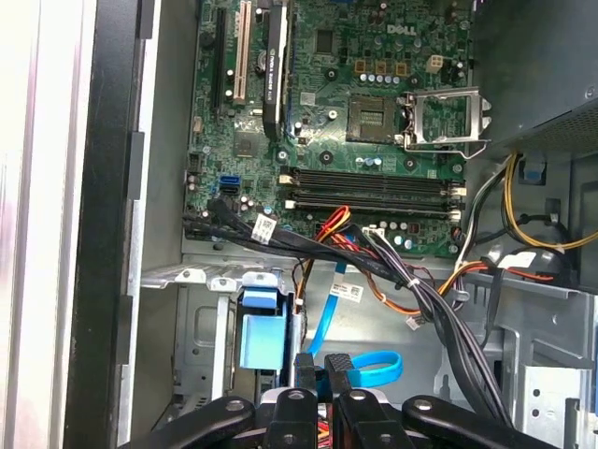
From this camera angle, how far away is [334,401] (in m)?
0.12

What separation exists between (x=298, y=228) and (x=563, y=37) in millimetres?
226

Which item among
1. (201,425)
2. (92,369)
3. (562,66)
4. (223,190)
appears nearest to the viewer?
(201,425)

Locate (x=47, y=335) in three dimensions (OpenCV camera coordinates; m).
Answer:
(-0.228, 0.097, 0.335)

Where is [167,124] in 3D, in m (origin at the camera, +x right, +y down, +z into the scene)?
(-0.093, -0.075, 0.267)

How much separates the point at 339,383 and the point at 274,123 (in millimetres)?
184

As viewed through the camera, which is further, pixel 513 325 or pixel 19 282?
pixel 19 282

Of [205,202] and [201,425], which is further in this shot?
[205,202]

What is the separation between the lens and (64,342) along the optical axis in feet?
1.10

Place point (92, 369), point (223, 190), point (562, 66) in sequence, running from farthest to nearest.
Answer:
point (223, 190) → point (562, 66) → point (92, 369)

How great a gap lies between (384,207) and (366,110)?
0.09m

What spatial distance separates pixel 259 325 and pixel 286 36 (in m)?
0.20

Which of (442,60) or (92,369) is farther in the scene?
(442,60)

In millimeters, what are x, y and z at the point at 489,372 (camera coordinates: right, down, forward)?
(122, 91, 233)

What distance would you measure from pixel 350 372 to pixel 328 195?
0.628 feet

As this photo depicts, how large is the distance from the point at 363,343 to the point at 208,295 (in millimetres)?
150

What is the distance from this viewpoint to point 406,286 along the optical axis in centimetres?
27.2

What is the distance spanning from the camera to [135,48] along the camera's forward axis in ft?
0.55

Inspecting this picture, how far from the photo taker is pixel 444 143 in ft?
1.04

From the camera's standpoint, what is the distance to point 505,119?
0.28 meters

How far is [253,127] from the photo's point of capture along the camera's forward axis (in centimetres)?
32.7

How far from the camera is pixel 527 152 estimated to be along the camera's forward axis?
0.31 m

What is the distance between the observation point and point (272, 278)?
0.18 m
